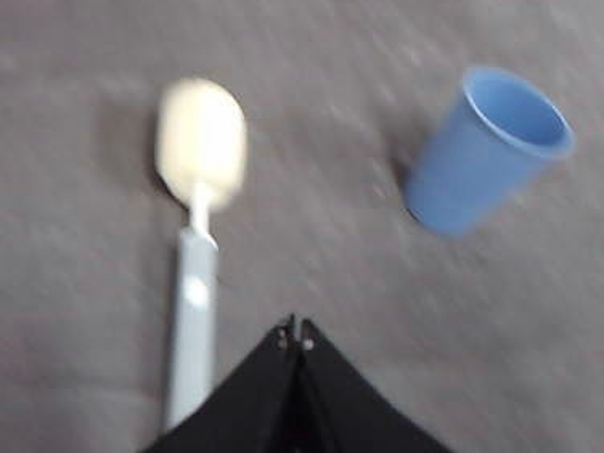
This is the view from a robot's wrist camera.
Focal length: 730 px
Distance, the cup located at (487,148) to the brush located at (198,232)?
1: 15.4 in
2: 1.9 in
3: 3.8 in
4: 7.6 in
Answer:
4
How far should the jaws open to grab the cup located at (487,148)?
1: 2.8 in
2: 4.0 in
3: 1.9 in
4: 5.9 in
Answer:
1
